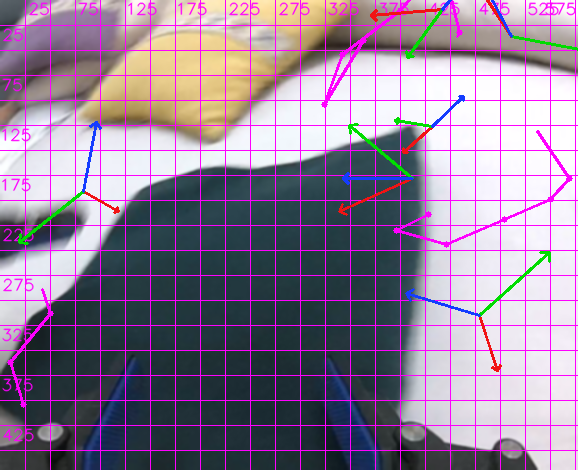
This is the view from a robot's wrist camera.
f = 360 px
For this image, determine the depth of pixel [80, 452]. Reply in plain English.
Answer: Pixel [80, 452] sits 5.8 cm from the camera.
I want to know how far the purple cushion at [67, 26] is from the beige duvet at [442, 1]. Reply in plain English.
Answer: Measured point to point, the purple cushion at [67, 26] and the beige duvet at [442, 1] are 88.1 cm apart.
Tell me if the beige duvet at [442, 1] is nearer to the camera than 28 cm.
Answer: no
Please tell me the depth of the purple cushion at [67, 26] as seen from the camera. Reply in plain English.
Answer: Measured from the camera, the purple cushion at [67, 26] is 71.5 cm away.
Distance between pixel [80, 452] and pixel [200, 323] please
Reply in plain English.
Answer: The distance from pixel [80, 452] to pixel [200, 323] is 12.1 cm.
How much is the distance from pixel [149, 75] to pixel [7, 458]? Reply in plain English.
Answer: Pixel [149, 75] and pixel [7, 458] are 48.0 cm apart.
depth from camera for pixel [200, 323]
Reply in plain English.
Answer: The distance between the lens and pixel [200, 323] is 17.9 cm.
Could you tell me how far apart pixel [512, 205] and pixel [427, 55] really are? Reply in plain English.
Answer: The vector from pixel [512, 205] to pixel [427, 55] has a length of 38.4 cm.
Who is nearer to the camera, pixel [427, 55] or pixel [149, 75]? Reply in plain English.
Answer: Weighing pixel [427, 55] against pixel [149, 75] for camera distance, the nearer is pixel [149, 75].
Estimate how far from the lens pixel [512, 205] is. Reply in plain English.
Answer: The estimated depth of pixel [512, 205] from the camera is 24.1 cm.
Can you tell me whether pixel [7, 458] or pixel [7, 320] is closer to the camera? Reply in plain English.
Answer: In the depth comparison of pixel [7, 458] and pixel [7, 320], the closer one is pixel [7, 458].
